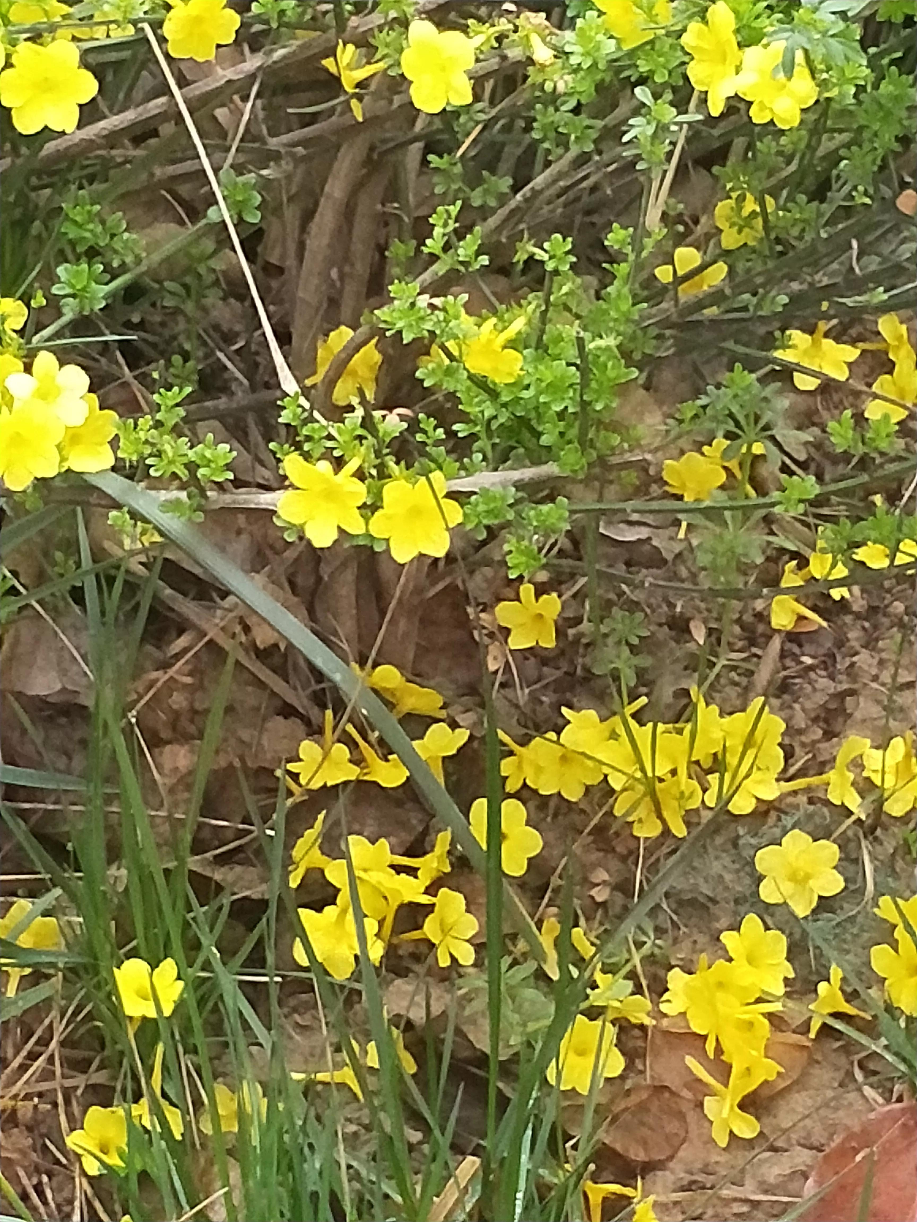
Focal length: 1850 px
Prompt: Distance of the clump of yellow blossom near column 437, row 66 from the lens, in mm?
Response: 495 millimeters.

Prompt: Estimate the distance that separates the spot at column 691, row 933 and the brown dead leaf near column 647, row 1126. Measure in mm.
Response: 60 millimeters.

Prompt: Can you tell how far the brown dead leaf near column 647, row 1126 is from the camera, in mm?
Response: 563 millimeters.

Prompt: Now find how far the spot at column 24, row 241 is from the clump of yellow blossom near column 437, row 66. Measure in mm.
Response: 142 millimeters.

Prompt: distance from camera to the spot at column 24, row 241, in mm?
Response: 554 millimeters.

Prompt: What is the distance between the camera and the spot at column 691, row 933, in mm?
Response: 578 millimeters.

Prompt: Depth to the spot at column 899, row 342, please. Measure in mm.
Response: 592 millimeters.

